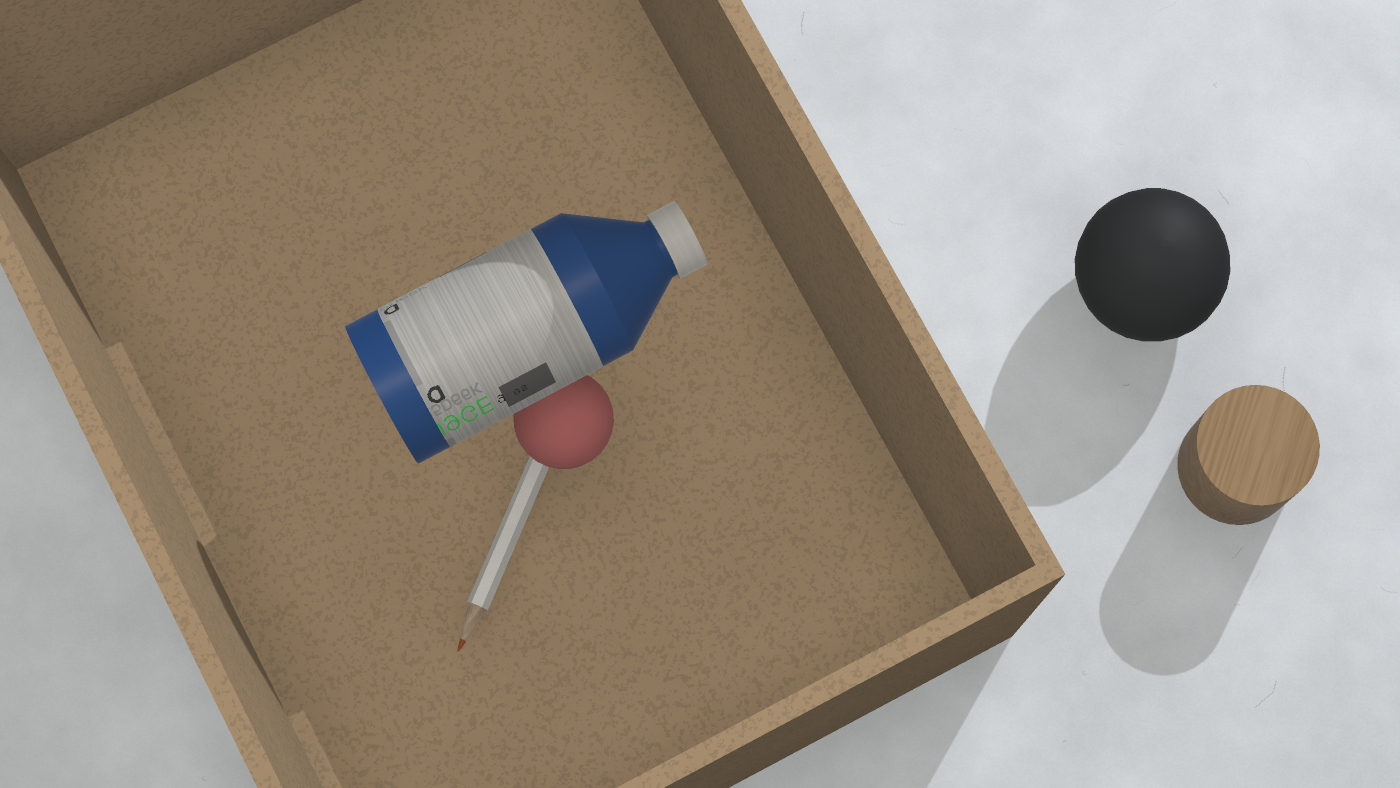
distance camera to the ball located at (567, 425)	114.6 centimeters
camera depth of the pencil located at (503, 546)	117.6 centimeters
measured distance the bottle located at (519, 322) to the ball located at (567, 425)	6.2 centimeters
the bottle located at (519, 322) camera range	110.3 centimeters
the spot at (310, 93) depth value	123.1 centimeters
